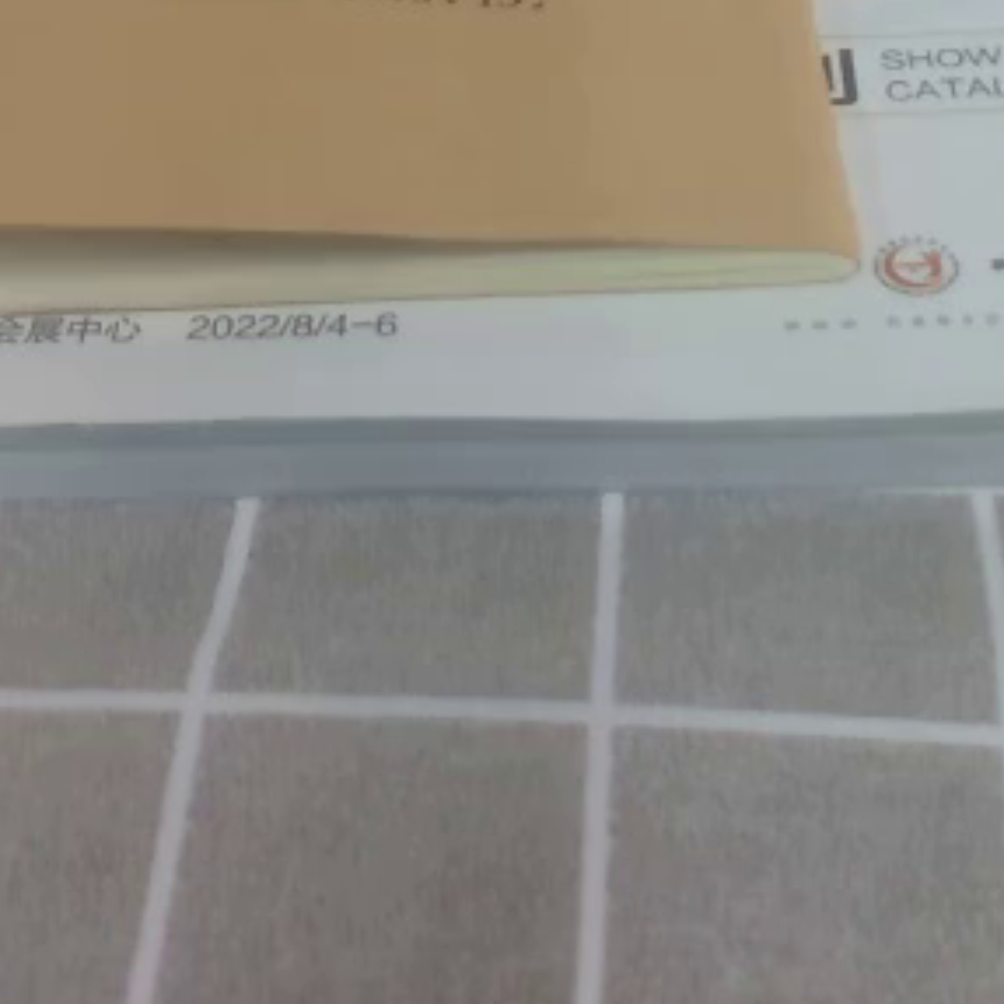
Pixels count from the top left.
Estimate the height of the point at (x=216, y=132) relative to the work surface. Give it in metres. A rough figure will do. 0.03 metres
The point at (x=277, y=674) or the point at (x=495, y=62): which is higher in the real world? the point at (x=495, y=62)
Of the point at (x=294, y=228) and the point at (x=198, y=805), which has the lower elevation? the point at (x=198, y=805)
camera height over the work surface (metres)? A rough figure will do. 0.22 metres
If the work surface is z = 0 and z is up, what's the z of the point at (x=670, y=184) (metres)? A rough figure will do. 0.02 metres
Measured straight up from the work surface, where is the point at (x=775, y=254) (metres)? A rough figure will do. 0.02 metres
